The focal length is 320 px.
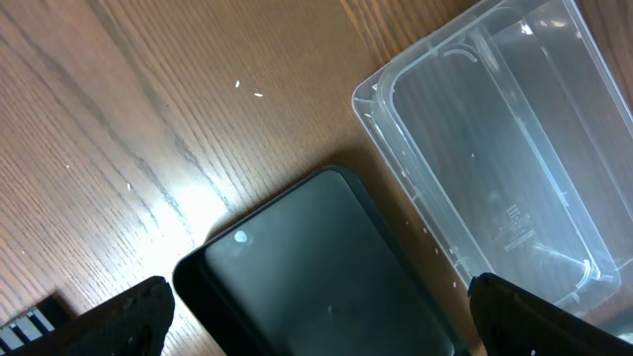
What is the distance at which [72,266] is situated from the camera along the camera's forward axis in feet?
1.04

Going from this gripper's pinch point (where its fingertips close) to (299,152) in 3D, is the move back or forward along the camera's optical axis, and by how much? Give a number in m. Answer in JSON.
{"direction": "forward", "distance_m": 0.213}

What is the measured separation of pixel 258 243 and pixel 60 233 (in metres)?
0.19

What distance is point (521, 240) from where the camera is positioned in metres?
0.33

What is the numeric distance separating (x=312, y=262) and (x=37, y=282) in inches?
10.82

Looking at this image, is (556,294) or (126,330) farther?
(556,294)

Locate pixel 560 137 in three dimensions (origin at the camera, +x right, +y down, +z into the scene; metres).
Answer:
(0.240, -0.040, 0.316)

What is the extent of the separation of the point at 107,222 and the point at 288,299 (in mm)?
194

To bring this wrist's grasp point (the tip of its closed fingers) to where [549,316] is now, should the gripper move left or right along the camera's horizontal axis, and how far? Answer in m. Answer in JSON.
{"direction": "right", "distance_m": 0.049}

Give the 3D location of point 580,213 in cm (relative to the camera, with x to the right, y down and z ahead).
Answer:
(27.0, 3.6, 32.9)

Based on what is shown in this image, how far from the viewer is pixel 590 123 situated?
0.32 metres

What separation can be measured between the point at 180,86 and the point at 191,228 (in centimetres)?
13.6

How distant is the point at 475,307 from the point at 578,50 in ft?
1.09

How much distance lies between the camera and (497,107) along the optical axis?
1.014ft

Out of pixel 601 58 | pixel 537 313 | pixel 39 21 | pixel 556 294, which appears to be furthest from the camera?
pixel 556 294

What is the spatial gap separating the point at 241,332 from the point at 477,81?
0.34 metres

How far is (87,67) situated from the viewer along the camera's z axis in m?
0.29

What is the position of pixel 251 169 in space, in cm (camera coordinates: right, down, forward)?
(-6.5, -0.9, 30.9)

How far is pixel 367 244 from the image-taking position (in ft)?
1.07

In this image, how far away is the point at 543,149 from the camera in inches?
12.49

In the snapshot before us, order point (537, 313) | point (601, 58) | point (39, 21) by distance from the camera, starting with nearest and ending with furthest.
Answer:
point (537, 313), point (39, 21), point (601, 58)

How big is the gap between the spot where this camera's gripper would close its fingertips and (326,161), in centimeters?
22.1

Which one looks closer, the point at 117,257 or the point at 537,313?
the point at 537,313

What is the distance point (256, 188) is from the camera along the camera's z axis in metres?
0.31

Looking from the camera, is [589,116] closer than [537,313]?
No

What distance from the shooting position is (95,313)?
68 mm

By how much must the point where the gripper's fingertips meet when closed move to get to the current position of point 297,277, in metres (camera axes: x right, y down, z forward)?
(-0.021, 0.067, 0.232)
